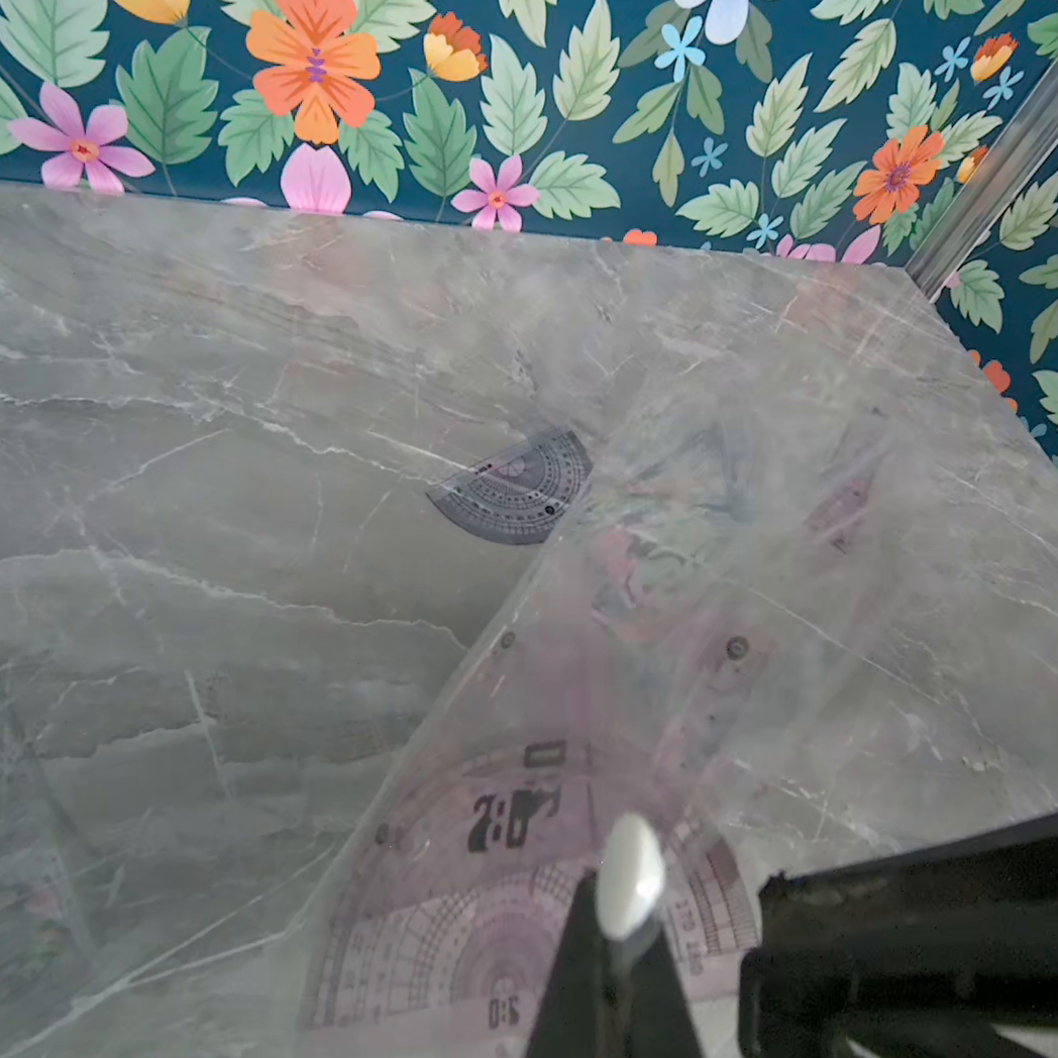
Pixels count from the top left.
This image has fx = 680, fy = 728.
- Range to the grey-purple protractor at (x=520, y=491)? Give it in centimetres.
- ~36.7cm
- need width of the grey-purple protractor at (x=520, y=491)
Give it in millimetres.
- ~54mm
